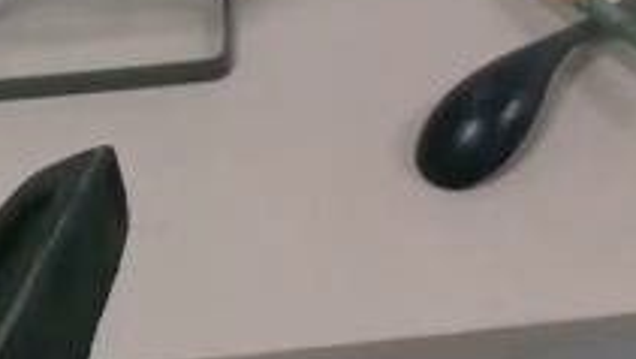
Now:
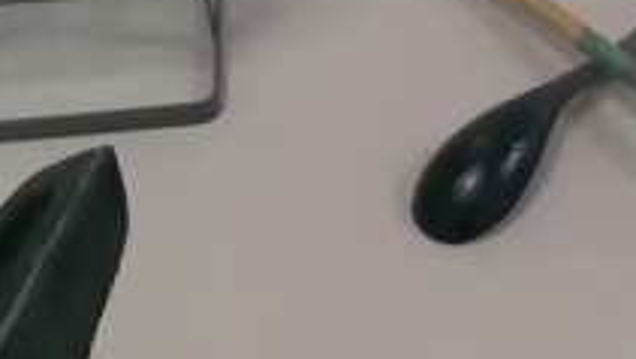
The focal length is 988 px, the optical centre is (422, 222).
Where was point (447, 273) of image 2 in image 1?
[447, 216]
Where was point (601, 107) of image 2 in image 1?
[597, 61]
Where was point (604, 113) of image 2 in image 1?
[600, 67]
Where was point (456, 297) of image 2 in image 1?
[458, 236]
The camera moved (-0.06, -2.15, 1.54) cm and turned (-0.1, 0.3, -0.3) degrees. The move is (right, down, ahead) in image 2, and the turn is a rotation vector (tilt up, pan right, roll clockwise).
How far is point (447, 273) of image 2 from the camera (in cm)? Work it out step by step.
Match in image 1: (447, 216)
Lens distortion: small
Corrected for the turn = (447, 216) rotated by (0.1, -0.3, 0.3) degrees = (442, 214)
Disparity in y = 214 - 273 = -59 px
Pixels from centre = 214 - 222 = -8 px
Depth = (focal length * move down - pixels from centre * move ahead) / disparity = (988 * (-2.15) - (-8) * 1.54) / (-59) = (-2124.2 - (-12.32)) / (-59) = -2111.88 / (-59) = 35.8 cm
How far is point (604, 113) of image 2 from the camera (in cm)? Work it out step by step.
Match in image 1: (600, 67)
Lens distortion: small
Corrected for the turn = (600, 67) rotated by (0.1, -0.3, 0.3) degrees = (596, 66)
Disparity in y = 66 - 113 = -47 px
Pixels from centre = 66 - 222 = -156 px
Depth = (focal length * move down - pixels from centre * move ahead) / disparity = (988 * (-2.15) - (-156) * 1.54) / (-47) = (-2124.2 - (-240.24)) / (-47) = -1883.96 / (-47) = 40.1 cm
